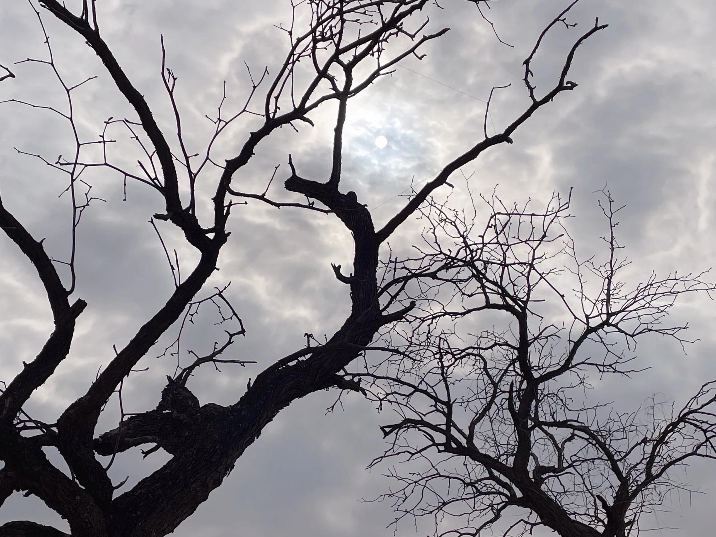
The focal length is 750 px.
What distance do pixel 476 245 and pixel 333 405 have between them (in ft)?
5.90

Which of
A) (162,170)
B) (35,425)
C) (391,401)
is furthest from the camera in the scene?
(391,401)

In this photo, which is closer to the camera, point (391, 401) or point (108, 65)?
point (108, 65)

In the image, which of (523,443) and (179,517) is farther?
(523,443)

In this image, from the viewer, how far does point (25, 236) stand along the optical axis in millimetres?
4659

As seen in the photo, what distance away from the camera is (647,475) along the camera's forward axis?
6880mm

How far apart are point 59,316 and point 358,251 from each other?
8.75ft

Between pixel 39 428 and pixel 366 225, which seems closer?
pixel 39 428

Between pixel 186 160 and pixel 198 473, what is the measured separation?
2033mm

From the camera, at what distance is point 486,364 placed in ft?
22.0

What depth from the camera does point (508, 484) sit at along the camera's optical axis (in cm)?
664

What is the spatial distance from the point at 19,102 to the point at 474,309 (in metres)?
4.02

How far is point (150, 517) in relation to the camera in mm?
4525

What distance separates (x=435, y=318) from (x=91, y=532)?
338 cm

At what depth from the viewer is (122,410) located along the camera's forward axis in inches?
158

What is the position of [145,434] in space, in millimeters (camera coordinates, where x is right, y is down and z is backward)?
(-1432, 1116, -4968)

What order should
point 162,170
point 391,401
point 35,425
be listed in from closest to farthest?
point 35,425 < point 162,170 < point 391,401

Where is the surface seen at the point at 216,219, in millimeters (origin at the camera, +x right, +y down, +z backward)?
(-996, -345, -5242)

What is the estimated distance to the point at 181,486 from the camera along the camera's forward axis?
15.5ft

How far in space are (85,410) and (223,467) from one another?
3.24 ft

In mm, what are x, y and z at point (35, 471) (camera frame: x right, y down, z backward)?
(-1824, 1148, -4140)

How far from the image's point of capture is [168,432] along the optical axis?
506 cm

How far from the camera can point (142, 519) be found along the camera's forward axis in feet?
14.7
